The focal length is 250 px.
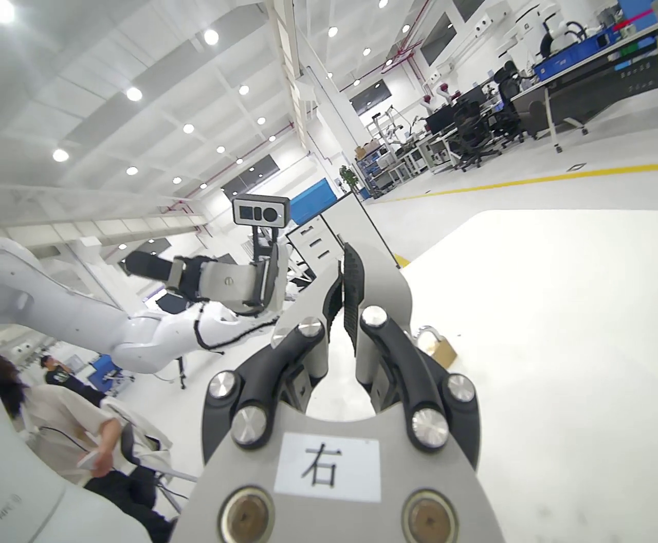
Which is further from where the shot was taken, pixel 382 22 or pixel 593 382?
pixel 382 22

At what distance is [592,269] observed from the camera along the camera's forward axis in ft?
0.900

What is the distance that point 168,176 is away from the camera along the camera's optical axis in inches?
195.74

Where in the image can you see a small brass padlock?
[438,350]

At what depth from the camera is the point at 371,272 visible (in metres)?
0.102

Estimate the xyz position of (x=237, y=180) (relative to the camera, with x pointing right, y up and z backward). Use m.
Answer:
(-2.563, 2.025, -6.040)

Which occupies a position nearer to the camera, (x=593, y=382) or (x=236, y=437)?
(x=236, y=437)

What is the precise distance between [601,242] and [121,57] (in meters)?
4.373

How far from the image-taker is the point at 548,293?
0.286 meters

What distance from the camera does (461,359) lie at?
28.6cm

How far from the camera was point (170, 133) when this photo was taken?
157.91 inches

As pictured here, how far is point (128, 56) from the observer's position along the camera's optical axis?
2.582m

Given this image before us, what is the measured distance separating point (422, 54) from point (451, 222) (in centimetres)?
587.0

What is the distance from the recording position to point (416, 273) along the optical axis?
0.529 metres

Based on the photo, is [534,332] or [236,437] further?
[534,332]

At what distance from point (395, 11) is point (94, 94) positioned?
17.614 feet

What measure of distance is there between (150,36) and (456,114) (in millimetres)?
4382

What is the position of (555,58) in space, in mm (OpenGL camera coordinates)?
(2018, 1914, -2147)
